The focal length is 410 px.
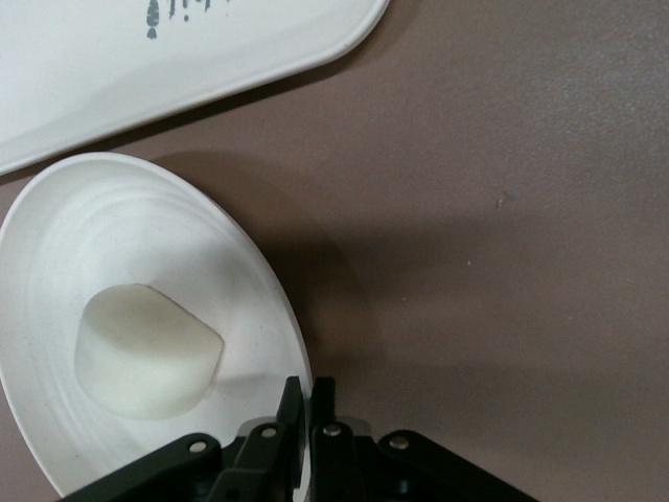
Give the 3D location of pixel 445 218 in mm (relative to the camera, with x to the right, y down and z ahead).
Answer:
(38, -12, 141)

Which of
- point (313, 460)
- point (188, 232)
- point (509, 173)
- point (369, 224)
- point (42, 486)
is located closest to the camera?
point (313, 460)

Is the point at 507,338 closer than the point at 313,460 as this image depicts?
No

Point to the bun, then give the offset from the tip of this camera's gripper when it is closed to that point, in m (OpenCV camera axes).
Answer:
[146,350], offset (-0.068, -0.019, 0.002)

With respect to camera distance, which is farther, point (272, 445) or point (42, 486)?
point (42, 486)

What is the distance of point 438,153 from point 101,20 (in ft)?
0.532

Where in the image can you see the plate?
(135, 242)

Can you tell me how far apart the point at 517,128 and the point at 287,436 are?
0.118 meters

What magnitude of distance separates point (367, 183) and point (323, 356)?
73 mm

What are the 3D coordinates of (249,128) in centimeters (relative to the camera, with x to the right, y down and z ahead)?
(-3.6, -5.0, 16.3)

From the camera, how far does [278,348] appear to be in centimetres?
17.0

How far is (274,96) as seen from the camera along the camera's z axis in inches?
6.18

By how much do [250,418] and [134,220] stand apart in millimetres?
105

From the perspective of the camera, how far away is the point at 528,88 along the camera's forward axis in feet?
0.412

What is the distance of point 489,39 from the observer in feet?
0.417

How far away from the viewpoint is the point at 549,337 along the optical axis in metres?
0.135

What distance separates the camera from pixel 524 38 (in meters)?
0.124

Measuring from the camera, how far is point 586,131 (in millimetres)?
122

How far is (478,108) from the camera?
132mm
